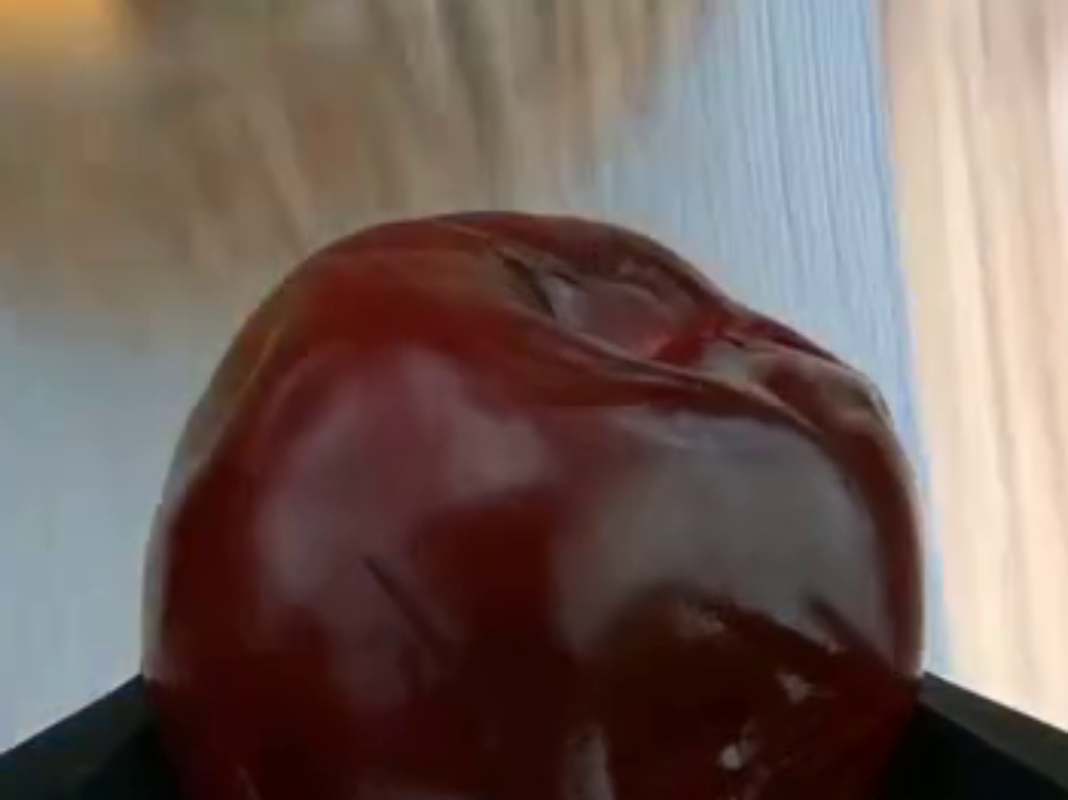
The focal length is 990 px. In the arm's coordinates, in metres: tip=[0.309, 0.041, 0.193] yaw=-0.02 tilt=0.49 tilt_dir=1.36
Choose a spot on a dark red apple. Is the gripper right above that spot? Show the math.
Dark red apple: pixel (529, 627)
Going straight down, the gripper lands at: (543, 691)
Offset right in the picture ≈ -0.008 m
Offset up in the picture ≈ 0.007 m
Picture right, in the arm's axes = (cos(yaw), sin(yaw)) = (cos(-0.02), sin(-0.02)) = (1.000, -0.020)
Picture up, in the arm's axes = (-sin(yaw), cos(yaw)) = (0.020, 1.000)
Move = offset right × picture right + offset up × picture up = -0.008 × (1.000, -0.020) + 0.007 × (0.020, 1.000) = (-0.008, 0.007) m
Goal = tip + move = (0.309, 0.041) + (-0.008, 0.007) = (0.301, 0.048) m
Length of the move = √((-0.008)² + 0.007²) = 0.011 m
Lined up (within 0.02 m)? 0.011 < 0.02, so yes
